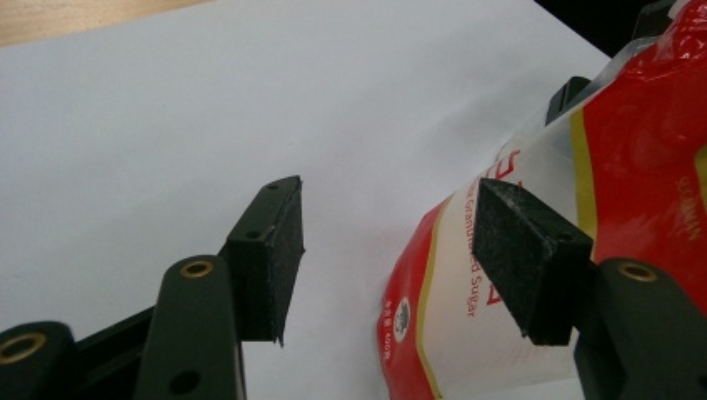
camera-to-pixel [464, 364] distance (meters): 0.134
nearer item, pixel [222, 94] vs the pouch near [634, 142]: pouch near [634, 142]
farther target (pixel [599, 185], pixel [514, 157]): pixel [514, 157]
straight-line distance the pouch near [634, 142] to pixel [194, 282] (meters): 0.124
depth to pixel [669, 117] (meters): 0.099
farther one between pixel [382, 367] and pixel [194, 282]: pixel [382, 367]
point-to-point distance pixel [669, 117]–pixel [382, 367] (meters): 0.161
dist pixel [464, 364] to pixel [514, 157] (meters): 0.084
